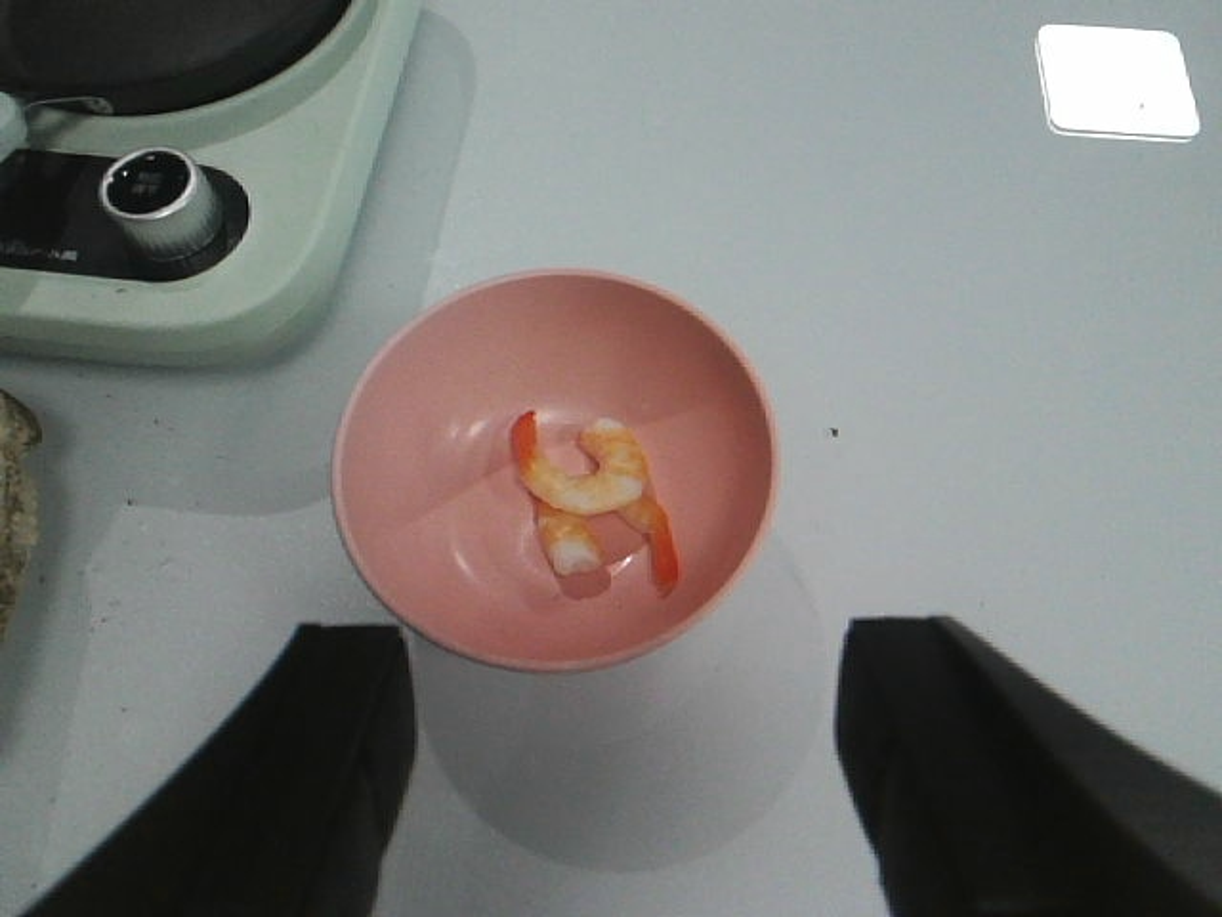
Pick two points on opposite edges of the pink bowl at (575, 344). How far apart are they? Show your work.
Physical span ≈ 13.2 cm
Opposite edges: (333, 469), (776, 469)
Span in the image = 776 − 333 = 443 px
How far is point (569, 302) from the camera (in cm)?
32.1
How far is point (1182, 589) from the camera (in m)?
0.325
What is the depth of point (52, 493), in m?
0.344
